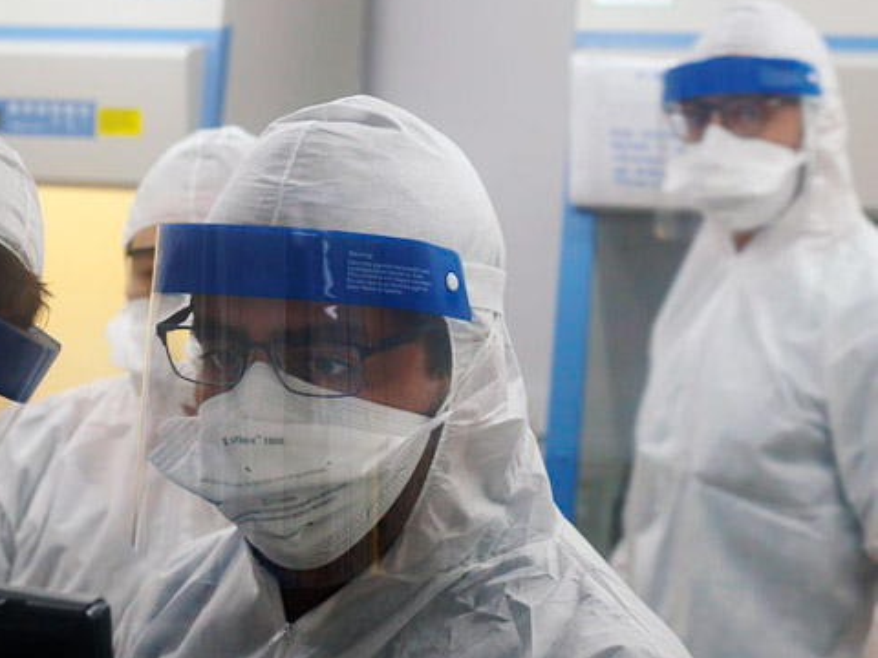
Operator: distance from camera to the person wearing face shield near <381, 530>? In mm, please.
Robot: Approximately 1084 mm.
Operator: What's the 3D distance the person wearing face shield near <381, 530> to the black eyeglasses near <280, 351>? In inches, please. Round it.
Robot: That's roughly 5 in.
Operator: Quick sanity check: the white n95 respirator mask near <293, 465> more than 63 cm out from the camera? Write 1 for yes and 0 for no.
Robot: 1
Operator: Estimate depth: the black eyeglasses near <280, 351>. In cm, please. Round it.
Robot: I'd say 105 cm.
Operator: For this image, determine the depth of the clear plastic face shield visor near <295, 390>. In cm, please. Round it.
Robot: 105 cm.
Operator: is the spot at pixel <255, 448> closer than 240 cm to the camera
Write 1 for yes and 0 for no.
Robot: 1
